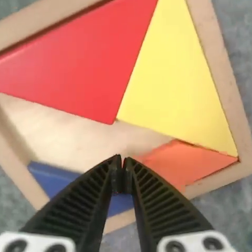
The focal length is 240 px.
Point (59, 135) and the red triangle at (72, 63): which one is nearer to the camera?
the red triangle at (72, 63)
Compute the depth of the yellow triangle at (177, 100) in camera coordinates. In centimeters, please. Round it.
12 centimeters
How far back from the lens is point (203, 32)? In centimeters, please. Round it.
11 centimeters
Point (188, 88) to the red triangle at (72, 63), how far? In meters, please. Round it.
0.06 meters
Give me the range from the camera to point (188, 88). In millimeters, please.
116 millimeters
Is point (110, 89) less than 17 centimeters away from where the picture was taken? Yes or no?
yes
